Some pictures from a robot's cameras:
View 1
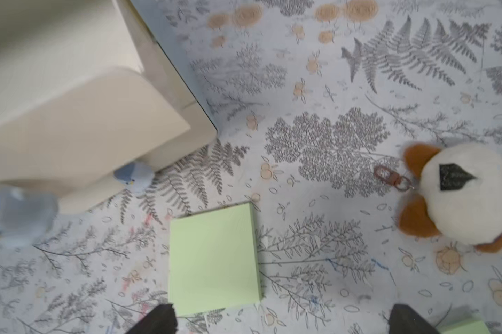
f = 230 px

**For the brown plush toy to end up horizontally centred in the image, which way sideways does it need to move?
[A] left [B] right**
[A] left

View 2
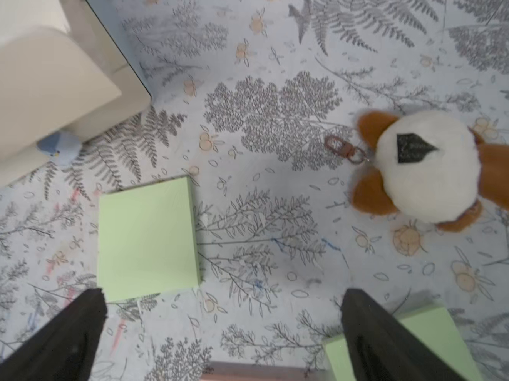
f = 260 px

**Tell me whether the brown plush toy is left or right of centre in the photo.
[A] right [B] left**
[A] right

